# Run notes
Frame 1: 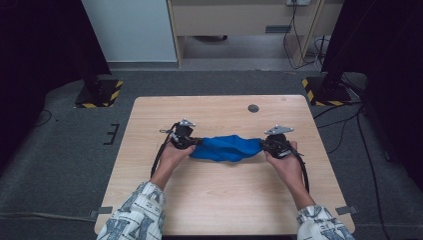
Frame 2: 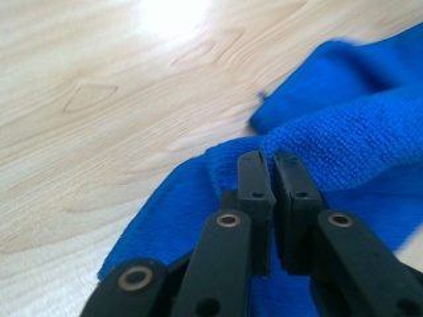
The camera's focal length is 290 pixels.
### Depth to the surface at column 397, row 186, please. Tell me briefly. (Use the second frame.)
Depth: 14.1 cm.

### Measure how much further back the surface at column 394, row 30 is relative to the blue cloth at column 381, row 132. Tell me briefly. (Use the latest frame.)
Roughly 10.7 cm.

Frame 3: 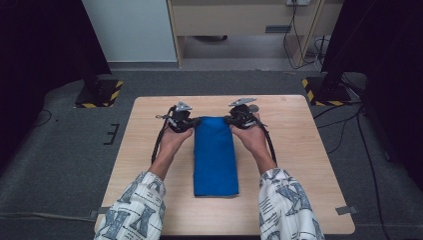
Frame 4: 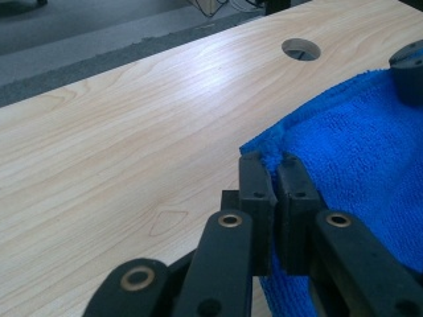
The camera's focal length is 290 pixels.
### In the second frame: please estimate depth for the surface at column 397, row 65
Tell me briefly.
Depth: 19.1 cm.

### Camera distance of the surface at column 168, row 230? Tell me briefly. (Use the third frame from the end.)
It's 11.9 cm away.

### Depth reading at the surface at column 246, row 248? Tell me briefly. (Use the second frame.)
Its depth is about 6.1 cm.

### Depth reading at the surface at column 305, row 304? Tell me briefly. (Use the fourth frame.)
The depth is 9.2 cm.

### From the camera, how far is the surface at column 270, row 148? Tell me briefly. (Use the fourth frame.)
That's 9.8 cm.

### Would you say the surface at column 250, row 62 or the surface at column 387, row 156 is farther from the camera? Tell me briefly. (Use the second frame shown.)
The surface at column 250, row 62, I'd say.

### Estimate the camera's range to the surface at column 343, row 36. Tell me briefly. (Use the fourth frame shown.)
Roughly 36.7 cm from the viewpoint.

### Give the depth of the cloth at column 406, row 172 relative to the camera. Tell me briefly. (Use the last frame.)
Around 11.7 cm.

